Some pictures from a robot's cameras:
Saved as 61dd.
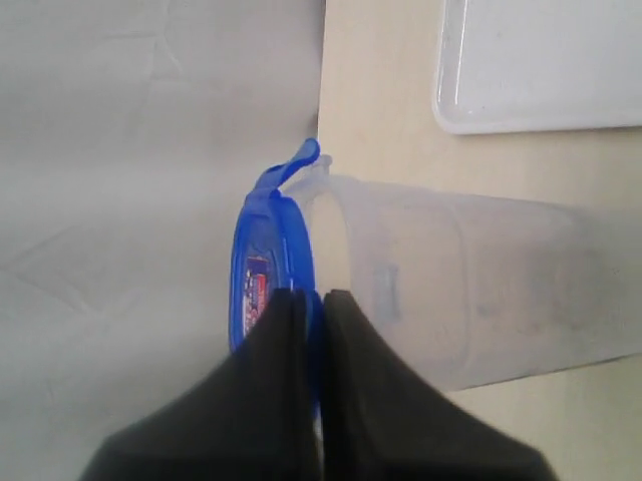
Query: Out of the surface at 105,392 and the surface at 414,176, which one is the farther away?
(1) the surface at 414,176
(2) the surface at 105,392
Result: (2) the surface at 105,392
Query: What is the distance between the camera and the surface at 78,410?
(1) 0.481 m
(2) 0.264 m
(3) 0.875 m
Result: (1) 0.481 m
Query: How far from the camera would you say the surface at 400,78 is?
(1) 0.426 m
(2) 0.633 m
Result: (1) 0.426 m
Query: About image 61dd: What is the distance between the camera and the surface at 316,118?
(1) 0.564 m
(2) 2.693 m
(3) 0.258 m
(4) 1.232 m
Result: (1) 0.564 m
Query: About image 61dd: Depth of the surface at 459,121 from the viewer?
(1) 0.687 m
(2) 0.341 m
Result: (2) 0.341 m
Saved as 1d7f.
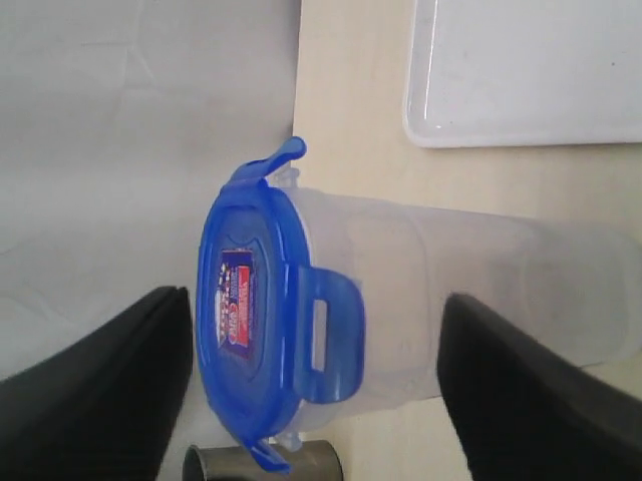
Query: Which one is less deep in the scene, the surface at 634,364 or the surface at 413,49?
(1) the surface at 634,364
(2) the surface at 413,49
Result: (1) the surface at 634,364
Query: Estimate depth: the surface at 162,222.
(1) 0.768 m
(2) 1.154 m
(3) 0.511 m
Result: (3) 0.511 m
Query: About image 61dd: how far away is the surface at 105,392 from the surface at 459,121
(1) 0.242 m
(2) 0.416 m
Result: (2) 0.416 m
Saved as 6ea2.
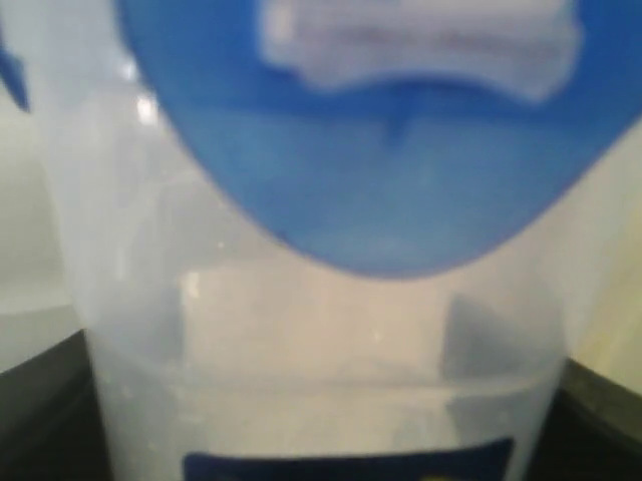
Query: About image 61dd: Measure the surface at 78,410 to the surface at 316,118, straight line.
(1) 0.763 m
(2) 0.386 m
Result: (2) 0.386 m
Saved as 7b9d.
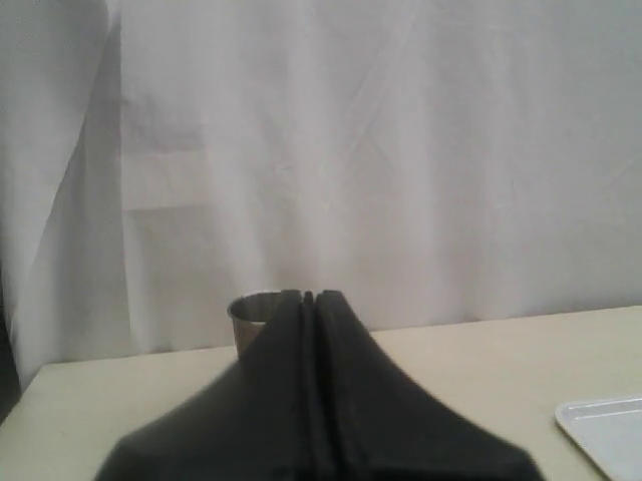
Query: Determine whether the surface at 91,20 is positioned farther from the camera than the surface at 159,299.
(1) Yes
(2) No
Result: (2) No
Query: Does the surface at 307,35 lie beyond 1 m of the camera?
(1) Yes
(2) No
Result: (2) No
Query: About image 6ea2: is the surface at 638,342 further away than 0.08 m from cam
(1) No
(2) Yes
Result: (2) Yes
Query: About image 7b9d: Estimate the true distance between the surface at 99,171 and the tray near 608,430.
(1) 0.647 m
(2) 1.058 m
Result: (1) 0.647 m
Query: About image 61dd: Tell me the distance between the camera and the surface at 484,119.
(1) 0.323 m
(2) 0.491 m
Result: (1) 0.323 m
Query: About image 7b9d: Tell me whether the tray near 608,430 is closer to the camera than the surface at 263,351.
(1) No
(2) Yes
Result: (1) No
